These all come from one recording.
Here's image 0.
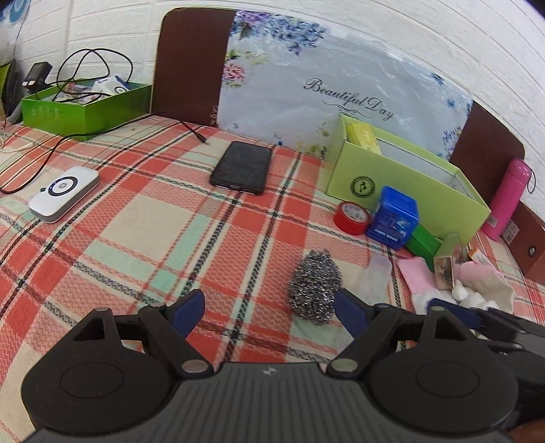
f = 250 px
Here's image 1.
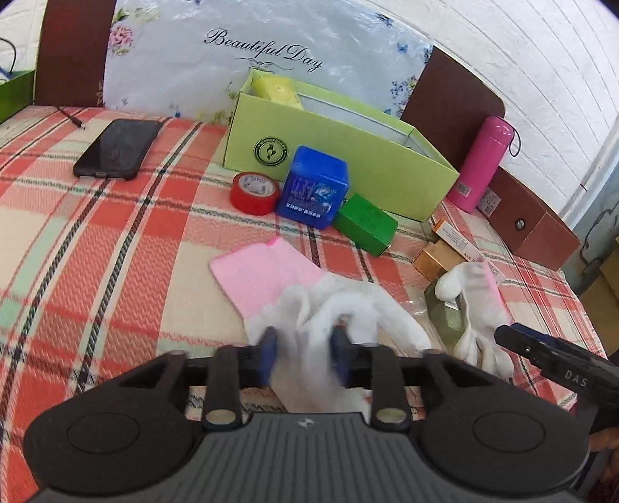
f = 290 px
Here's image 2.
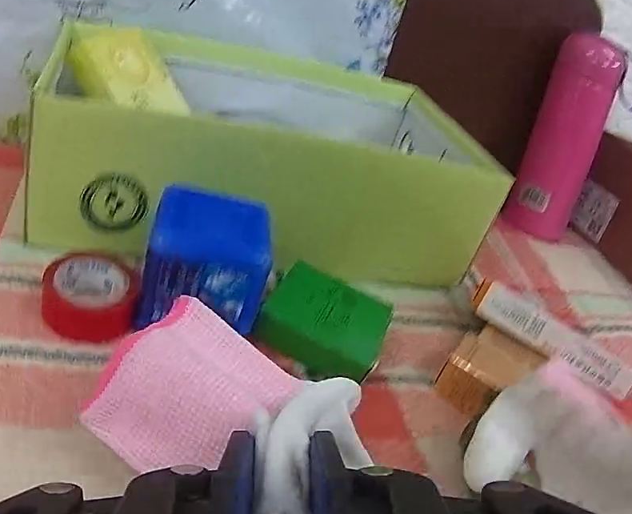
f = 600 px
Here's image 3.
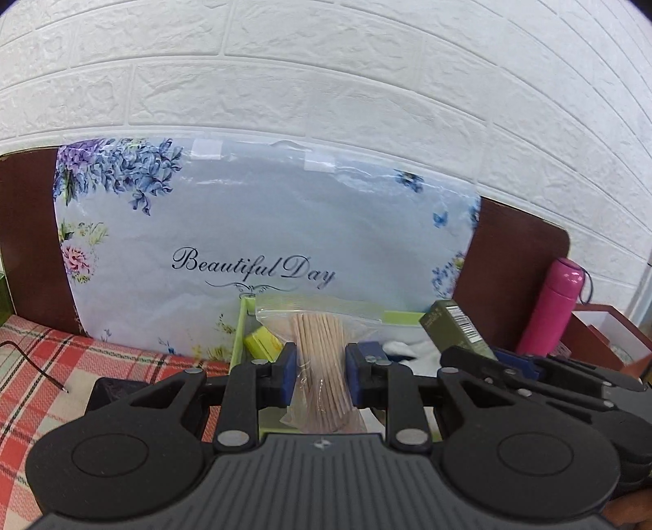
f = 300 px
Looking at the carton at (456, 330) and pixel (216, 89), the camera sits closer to the carton at (456, 330).
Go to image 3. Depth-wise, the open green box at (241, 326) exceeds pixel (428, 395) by 7 inches.
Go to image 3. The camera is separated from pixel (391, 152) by 12 inches.
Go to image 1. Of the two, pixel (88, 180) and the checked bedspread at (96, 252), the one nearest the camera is the checked bedspread at (96, 252).
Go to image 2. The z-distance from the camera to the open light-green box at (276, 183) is 12 inches.
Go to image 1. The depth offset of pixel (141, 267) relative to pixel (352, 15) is -5 inches.
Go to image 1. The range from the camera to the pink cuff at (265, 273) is 8 inches.
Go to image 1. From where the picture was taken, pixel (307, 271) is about 9 inches away.
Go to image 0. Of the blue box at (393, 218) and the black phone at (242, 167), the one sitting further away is the black phone.
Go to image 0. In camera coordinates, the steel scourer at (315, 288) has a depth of 8 inches.
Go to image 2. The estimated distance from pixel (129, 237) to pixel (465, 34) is 13 inches.
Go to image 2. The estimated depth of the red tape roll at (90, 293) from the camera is 10 inches.
